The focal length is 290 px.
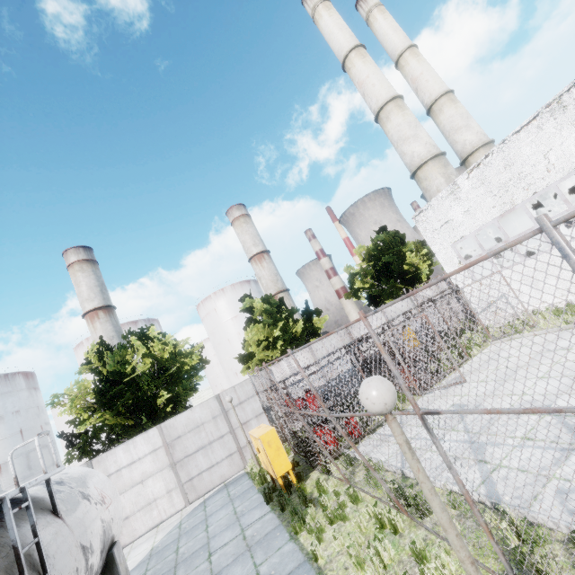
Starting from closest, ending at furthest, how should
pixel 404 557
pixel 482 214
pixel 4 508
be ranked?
pixel 4 508
pixel 404 557
pixel 482 214

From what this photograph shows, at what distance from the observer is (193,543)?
926 cm

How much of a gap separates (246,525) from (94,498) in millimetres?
4274

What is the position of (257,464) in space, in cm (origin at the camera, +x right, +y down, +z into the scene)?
(-131, 772, 1251)

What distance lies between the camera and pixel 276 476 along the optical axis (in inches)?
350

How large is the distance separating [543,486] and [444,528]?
14.6 ft

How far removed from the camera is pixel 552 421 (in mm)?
6426

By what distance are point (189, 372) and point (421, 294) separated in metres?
17.1

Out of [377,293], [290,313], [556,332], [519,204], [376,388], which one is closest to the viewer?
[376,388]

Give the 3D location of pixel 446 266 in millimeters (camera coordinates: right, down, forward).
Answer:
(9618, -1281, 17438)

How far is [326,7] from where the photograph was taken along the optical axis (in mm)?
26188

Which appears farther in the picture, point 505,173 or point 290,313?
point 290,313

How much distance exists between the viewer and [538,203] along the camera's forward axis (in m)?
17.9

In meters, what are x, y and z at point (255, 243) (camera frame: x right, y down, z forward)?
(-7.73, -10.56, 69.69)

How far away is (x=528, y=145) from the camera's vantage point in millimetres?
12188

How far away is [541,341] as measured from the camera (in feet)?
36.2

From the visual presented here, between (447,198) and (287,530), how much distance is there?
16624mm

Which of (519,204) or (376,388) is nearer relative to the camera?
(376,388)

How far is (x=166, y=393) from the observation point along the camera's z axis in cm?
1677

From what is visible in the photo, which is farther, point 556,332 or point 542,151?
point 542,151

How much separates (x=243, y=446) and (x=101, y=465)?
6141 millimetres

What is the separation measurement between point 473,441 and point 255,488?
8.01 m

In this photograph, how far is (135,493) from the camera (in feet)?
40.8
